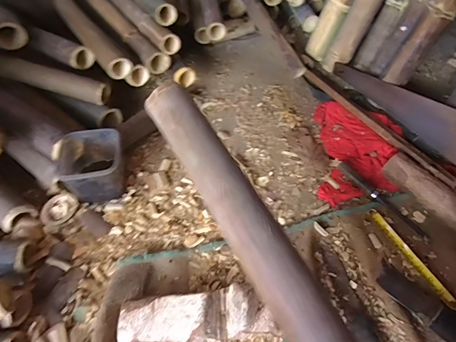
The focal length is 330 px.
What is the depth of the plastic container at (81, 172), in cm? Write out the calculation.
Endpoints: (91, 129), (91, 202)
Physical span ≈ 15.7 cm
Span in pixels = 202 − 129 = 73 px
Depth = focal length × physical span ÷ span in pixels = 330 × 15.7 ÷ 73 = 71.0 cm
